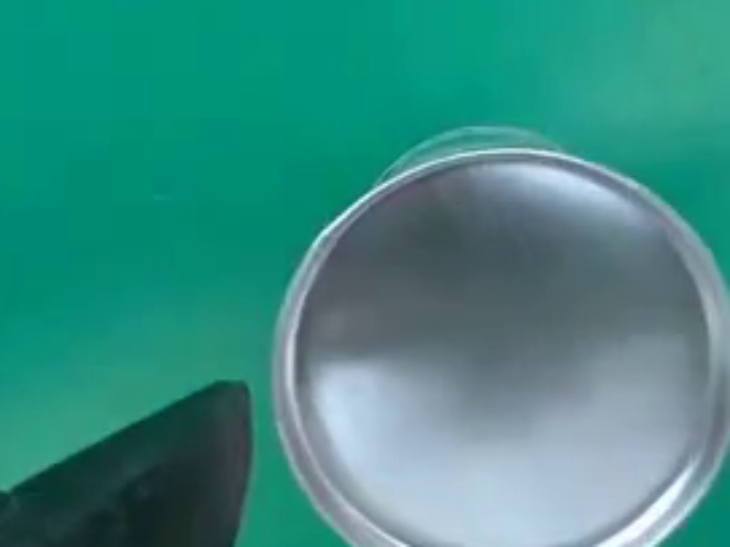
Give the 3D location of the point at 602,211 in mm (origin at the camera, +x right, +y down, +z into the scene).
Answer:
(28, -7, 100)

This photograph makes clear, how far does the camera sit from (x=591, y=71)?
19.4 centimetres

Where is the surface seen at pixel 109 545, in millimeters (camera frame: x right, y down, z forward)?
(-21, 23, 75)

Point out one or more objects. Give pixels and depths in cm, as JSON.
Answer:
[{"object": "can", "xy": [510, 367], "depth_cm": 10.3}]

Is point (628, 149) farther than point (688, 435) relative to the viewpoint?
Yes

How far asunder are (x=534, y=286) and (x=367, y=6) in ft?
0.375

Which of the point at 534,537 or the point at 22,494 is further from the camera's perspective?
the point at 534,537

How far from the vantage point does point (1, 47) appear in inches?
8.00

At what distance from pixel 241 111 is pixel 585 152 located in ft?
0.260

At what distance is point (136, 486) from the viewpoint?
0.261 ft

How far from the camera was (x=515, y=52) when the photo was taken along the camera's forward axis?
195 millimetres

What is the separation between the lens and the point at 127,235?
0.209 meters

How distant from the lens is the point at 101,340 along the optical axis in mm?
214

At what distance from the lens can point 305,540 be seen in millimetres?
220

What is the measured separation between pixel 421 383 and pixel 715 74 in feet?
0.421

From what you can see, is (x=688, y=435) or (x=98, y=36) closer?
(x=688, y=435)

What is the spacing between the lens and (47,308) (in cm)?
21.4
